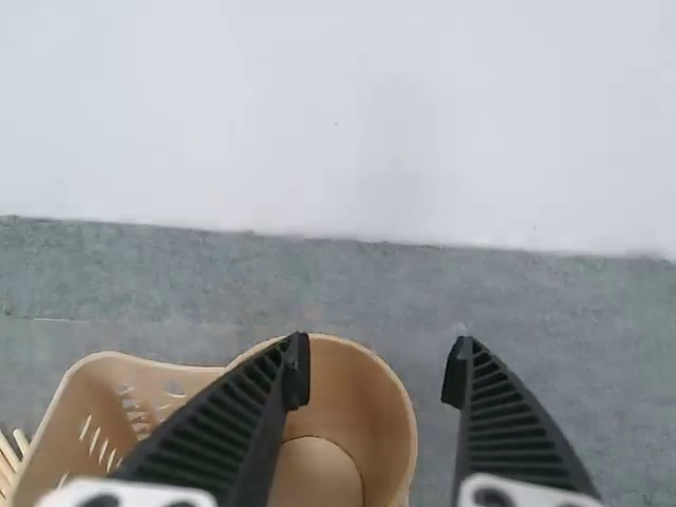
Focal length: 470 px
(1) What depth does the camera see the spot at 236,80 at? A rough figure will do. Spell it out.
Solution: thirty-eight centimetres
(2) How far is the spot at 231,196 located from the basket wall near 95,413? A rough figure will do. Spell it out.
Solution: twenty-eight centimetres
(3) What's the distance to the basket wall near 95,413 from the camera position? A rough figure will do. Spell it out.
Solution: twenty-three centimetres
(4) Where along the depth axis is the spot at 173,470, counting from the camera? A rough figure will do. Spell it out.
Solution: eight centimetres
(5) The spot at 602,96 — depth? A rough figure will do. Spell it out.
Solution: forty-one centimetres
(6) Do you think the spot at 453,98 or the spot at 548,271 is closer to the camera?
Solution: the spot at 453,98
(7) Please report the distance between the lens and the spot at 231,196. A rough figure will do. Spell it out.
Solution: forty-seven centimetres
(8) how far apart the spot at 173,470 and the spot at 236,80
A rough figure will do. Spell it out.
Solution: thirty-five centimetres
